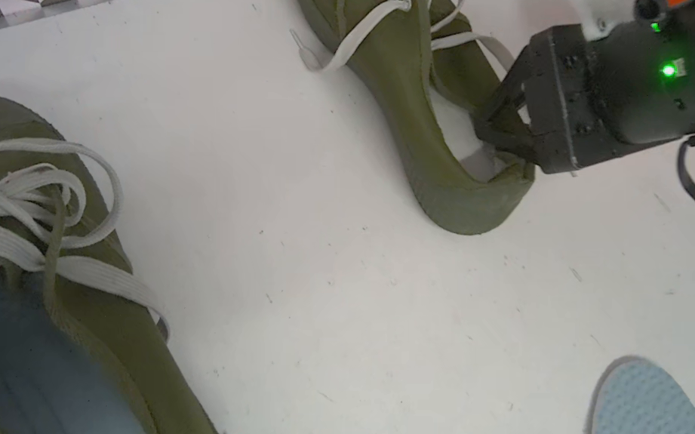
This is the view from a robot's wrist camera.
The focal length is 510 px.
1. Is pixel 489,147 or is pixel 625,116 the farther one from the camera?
pixel 489,147
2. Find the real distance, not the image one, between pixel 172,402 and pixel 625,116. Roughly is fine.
24 centimeters
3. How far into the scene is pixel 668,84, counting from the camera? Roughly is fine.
22 centimeters
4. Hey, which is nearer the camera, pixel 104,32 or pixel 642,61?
pixel 642,61
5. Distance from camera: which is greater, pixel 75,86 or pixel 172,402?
pixel 75,86
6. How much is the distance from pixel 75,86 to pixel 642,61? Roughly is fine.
33 centimeters
